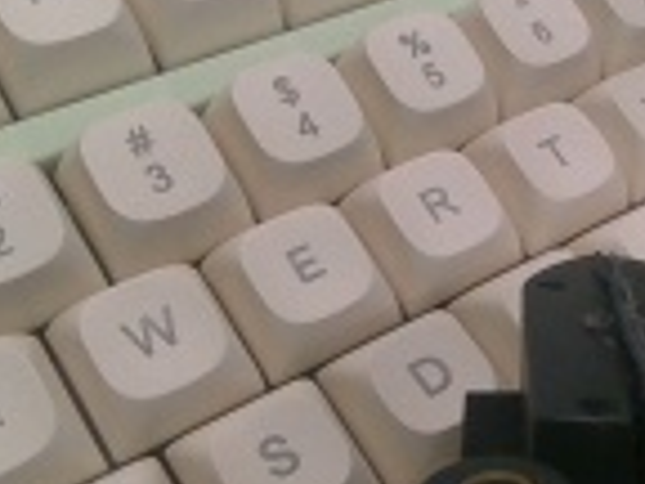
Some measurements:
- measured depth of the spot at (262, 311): 111 mm
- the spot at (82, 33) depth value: 126 mm
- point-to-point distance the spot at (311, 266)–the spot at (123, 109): 34 mm
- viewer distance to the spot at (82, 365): 107 mm
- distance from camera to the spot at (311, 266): 115 mm
